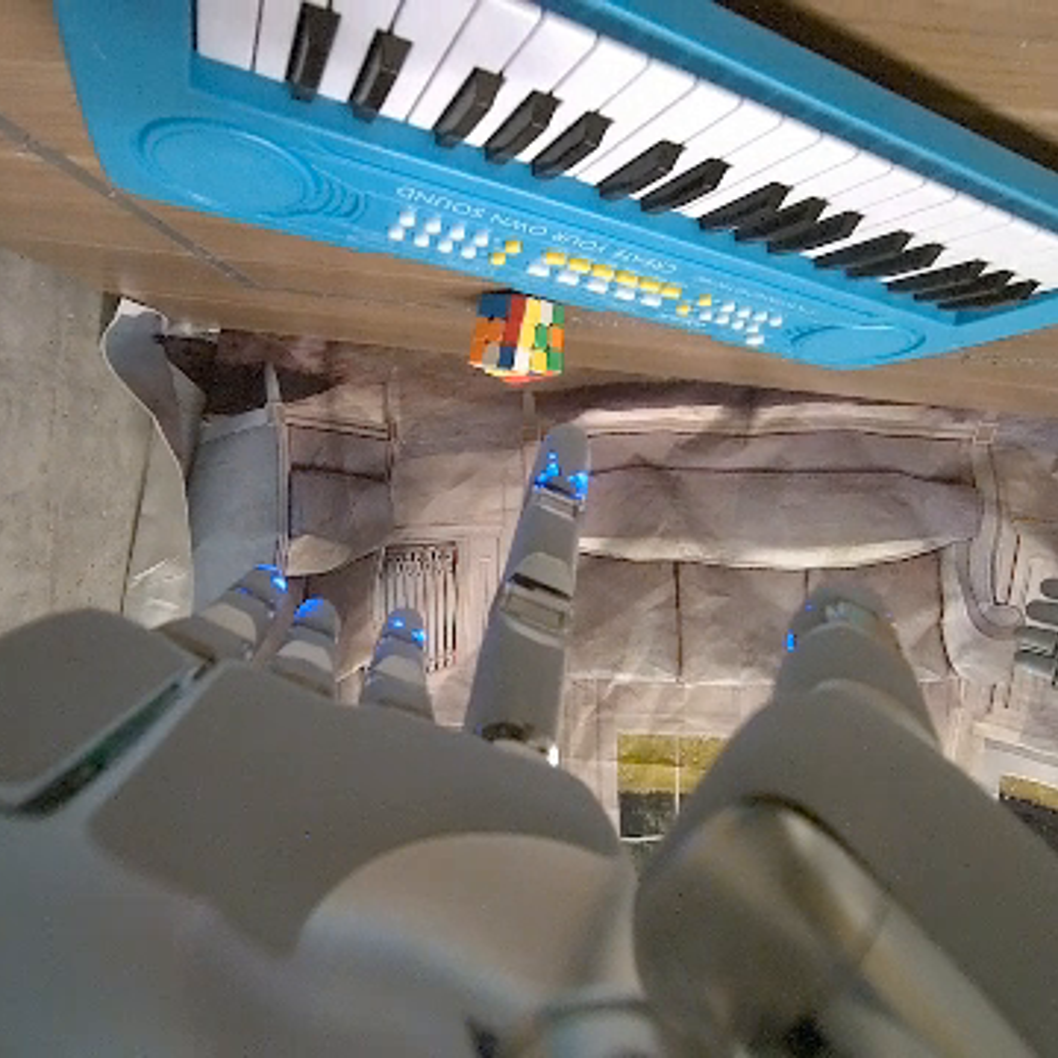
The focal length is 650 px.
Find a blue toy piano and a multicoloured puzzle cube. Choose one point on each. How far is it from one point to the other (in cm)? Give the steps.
Blue toy piano: at (606, 151), depth ≈ 22.0 cm
Multicoloured puzzle cube: at (521, 321), depth ≈ 52.2 cm
Offset across the image ≈ 4.5 cm
Depth offset = 52.2 - 22.0 = 30.2 cm
Distance = √(offset across the image² + depth offset²) = √(4.5² + 30.2²) = 30.5 cm
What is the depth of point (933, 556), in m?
0.853
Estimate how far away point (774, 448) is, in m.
0.862
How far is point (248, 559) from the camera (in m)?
0.922
